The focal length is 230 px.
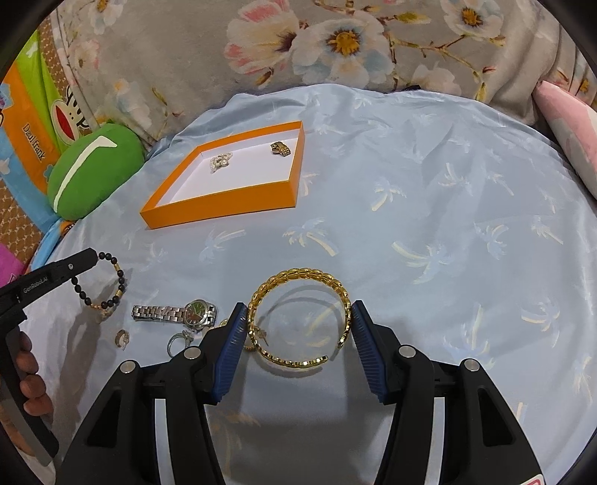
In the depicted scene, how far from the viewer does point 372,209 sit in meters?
0.21

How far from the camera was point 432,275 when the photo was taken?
0.483 feet

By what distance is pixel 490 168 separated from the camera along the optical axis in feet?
0.73

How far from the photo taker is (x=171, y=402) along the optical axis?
0.05 m

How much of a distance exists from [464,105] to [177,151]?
671mm

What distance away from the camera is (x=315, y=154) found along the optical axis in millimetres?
307

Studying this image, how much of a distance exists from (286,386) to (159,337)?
0.11 m

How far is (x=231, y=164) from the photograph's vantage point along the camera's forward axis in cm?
34.8

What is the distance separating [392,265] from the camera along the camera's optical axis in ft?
0.53

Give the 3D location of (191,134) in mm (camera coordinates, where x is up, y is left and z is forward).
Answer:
(292, 269, 479)

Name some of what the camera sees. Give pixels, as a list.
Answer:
- braided gold bangle (298,275)

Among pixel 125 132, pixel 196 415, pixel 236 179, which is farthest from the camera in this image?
pixel 125 132

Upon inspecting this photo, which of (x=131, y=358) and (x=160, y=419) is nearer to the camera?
(x=160, y=419)

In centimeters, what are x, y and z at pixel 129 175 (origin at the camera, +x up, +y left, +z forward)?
(20.9, 47.2, 49.0)

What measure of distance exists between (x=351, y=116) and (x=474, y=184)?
0.24 m

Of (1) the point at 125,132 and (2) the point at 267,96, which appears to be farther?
(1) the point at 125,132

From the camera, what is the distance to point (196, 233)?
0.24 metres

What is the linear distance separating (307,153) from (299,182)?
0.262ft
